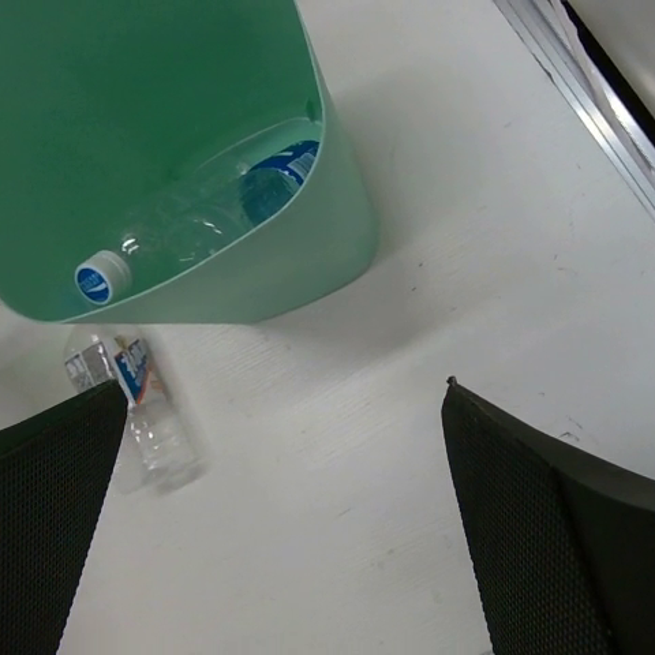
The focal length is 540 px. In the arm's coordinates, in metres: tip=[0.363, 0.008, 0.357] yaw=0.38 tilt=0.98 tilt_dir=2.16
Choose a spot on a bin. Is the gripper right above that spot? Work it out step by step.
Bin: at (318, 259)
Going straight down, the gripper lands at: (410, 376)
Offset right in the image: about -0.045 m
Offset up in the image: about 0.078 m
Image right, in the arm's axes = (cos(yaw), sin(yaw)) = (cos(0.38), sin(0.38)) = (0.929, 0.371)
Image up, in the arm's axes = (-sin(yaw), cos(yaw)) = (-0.371, 0.929)
Move = offset right * image right + offset up * image up = -0.045 * (0.929, 0.371) + 0.078 * (-0.371, 0.929) = (-0.071, 0.056) m
Target = tip + move = (0.363, 0.008) + (-0.071, 0.056) = (0.292, 0.064) m
Distance to move = sqrt((-0.071)^2 + 0.056^2) = 0.090 m
Lined up (within 0.02 m)? 0.090 >= 0.02, so no
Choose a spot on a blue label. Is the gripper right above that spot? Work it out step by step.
Blue label: at (273, 184)
Going straight down, the gripper lands at: (410, 376)
Offset right in the image: about -0.081 m
Offset up in the image: about 0.137 m
Image right, in the arm's axes = (cos(yaw), sin(yaw)) = (cos(0.38), sin(0.38)) = (0.929, 0.371)
Image up, in the arm's axes = (-sin(yaw), cos(yaw)) = (-0.371, 0.929)
Move = offset right * image right + offset up * image up = -0.081 * (0.929, 0.371) + 0.137 * (-0.371, 0.929) = (-0.126, 0.097) m
Target = tip + move = (0.363, 0.008) + (-0.126, 0.097) = (0.237, 0.105) m
Distance to move = sqrt((-0.126)^2 + 0.097^2) = 0.159 m
Lined up (within 0.02 m)? 0.159 >= 0.02, so no
